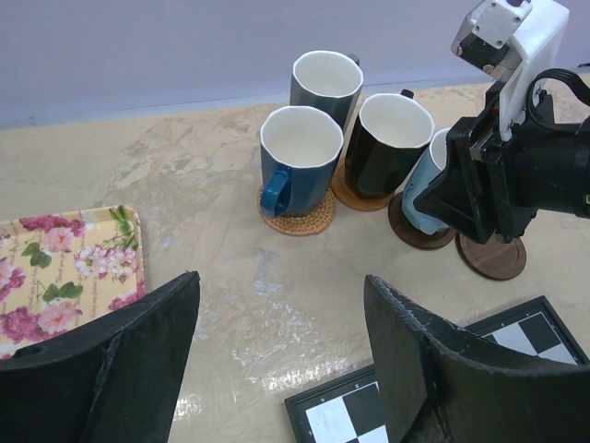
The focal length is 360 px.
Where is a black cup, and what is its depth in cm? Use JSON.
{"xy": [394, 128], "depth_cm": 39.8}
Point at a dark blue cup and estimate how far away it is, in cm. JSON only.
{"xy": [301, 140], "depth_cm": 36.7}
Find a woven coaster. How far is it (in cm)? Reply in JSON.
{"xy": [312, 223], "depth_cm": 43.8}
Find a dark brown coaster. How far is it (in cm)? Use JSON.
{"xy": [496, 260], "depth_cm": 44.2}
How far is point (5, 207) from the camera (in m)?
0.409
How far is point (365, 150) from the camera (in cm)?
38.6
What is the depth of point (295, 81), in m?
0.401
